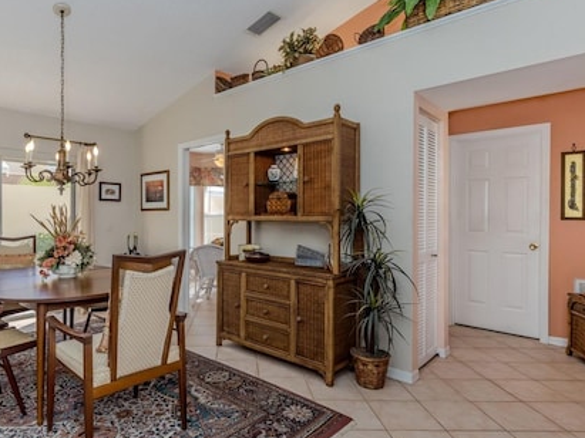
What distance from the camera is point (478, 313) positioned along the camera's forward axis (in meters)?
4.59

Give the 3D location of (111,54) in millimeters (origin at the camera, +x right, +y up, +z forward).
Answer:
(-1748, 1562, 3841)

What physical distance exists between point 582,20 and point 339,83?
1.57 meters

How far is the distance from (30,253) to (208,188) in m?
3.63

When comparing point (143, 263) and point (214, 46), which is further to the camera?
point (214, 46)

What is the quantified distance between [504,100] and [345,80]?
119 centimetres

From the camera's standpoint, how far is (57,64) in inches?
149

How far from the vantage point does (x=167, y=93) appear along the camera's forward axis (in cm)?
481

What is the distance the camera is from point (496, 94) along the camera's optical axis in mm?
3188

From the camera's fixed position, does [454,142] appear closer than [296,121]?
No

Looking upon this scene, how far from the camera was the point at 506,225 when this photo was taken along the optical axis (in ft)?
14.6

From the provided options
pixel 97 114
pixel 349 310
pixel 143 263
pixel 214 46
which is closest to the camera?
pixel 143 263

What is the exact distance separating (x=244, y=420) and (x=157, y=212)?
3582 mm

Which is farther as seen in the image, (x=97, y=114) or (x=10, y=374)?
(x=97, y=114)

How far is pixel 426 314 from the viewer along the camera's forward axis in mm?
3370

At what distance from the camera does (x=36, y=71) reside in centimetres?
382

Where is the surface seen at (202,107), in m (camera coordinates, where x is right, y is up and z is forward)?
(-1.06, 1.27, 4.68)

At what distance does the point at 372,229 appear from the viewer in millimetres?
3239

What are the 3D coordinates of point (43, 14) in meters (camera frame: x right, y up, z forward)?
(-1.99, 1.61, 3.15)

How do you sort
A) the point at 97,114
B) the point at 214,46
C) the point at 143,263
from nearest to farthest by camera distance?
the point at 143,263 → the point at 214,46 → the point at 97,114

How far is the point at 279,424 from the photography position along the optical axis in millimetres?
2267

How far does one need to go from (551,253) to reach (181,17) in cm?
403

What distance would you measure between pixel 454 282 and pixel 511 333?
0.75 meters
